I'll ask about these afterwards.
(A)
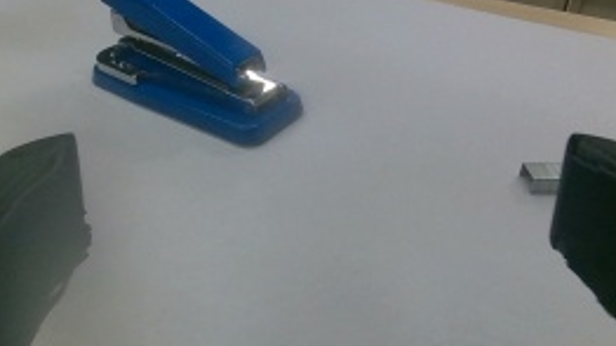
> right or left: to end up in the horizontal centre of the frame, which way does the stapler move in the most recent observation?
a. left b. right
b
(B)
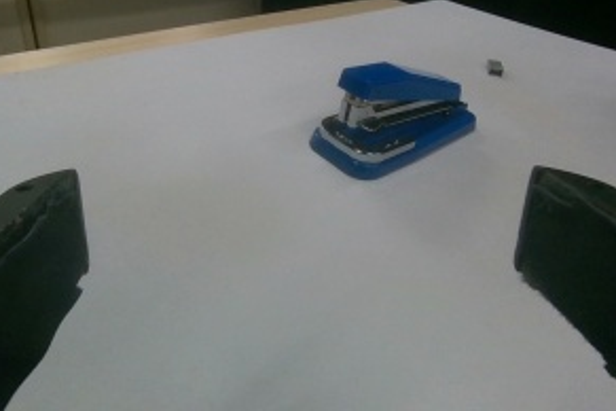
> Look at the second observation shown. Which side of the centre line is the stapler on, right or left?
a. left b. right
b
